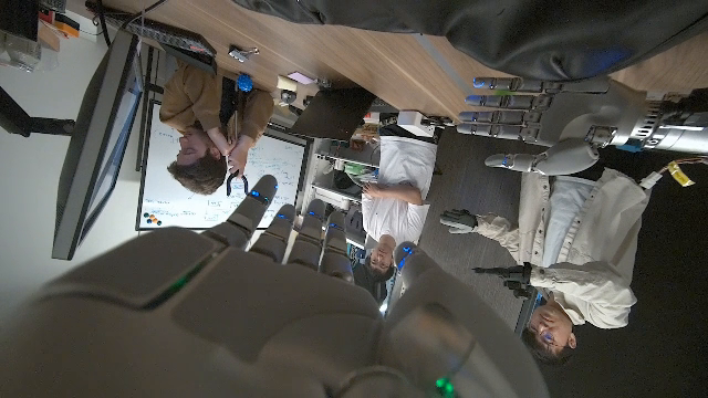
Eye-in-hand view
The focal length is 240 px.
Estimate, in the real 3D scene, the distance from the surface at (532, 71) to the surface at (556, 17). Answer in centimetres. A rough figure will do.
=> 7 centimetres
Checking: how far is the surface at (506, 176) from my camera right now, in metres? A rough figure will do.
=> 1.88 metres
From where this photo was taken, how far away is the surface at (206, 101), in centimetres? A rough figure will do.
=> 103 centimetres
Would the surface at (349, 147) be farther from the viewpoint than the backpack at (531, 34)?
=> yes
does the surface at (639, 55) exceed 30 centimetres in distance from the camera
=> no
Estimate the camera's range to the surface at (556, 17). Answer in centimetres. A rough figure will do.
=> 18 centimetres
